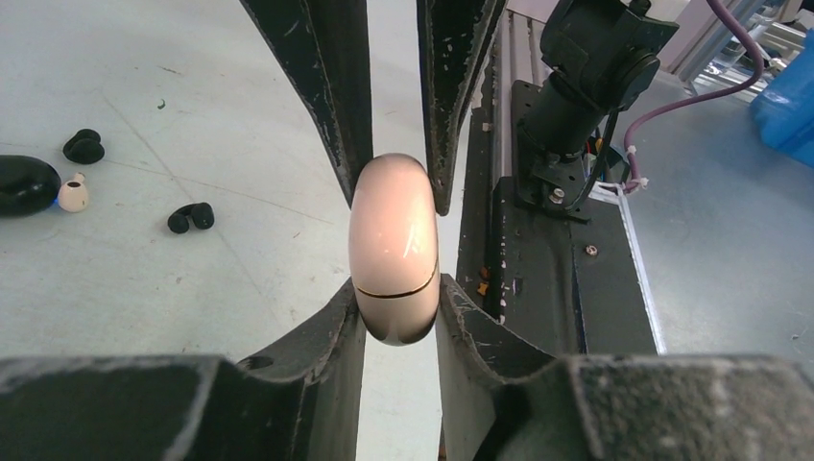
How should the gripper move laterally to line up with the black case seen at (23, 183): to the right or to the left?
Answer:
Left.
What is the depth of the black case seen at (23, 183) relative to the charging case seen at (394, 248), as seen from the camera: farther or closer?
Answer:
Farther.
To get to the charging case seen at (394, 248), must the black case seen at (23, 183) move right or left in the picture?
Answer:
Right.
